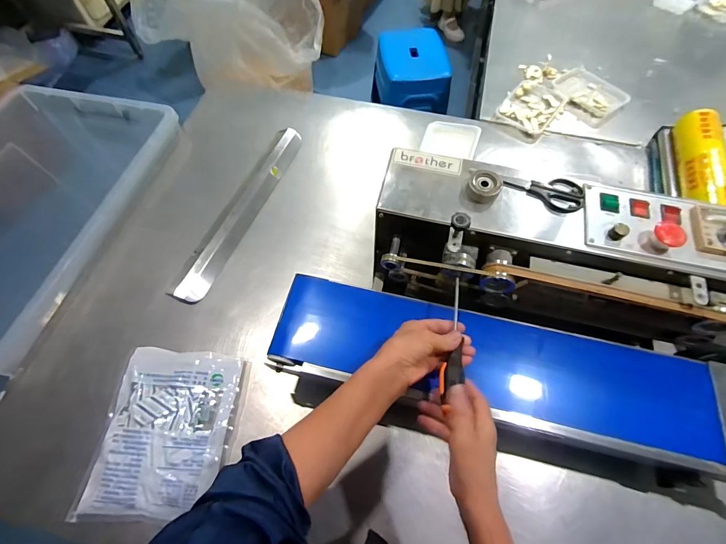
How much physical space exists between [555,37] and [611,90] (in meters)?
0.297

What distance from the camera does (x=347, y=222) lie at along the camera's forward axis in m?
0.811

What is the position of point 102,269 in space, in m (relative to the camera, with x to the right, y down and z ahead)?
(-0.578, -0.006, 0.775)

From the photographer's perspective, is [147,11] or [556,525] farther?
[147,11]

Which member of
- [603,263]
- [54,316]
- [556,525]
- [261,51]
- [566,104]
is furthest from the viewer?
[261,51]

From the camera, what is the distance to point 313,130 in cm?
95.2

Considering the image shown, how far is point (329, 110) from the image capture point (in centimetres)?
100.9

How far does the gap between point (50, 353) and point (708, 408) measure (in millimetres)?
1120

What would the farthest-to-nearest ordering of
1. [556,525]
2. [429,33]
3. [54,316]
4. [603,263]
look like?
[429,33], [54,316], [556,525], [603,263]

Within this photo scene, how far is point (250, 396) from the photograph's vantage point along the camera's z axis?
0.630 metres

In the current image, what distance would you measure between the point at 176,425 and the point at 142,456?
6.1 centimetres

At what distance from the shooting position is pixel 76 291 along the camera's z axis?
0.736 metres

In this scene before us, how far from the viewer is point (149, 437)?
56.3cm

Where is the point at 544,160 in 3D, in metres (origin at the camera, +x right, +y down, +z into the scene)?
(0.471, -0.289, 0.900)

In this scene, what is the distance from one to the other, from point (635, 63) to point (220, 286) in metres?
1.398

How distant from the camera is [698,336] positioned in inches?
19.71

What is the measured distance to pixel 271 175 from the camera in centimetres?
84.7

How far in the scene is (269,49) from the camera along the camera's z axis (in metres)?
1.798

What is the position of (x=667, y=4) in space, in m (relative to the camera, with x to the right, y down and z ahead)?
(1.059, -0.930, 1.209)

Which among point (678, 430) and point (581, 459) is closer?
point (678, 430)

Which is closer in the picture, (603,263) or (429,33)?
(603,263)

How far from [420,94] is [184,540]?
151.0cm

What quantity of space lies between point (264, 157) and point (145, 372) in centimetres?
54.7
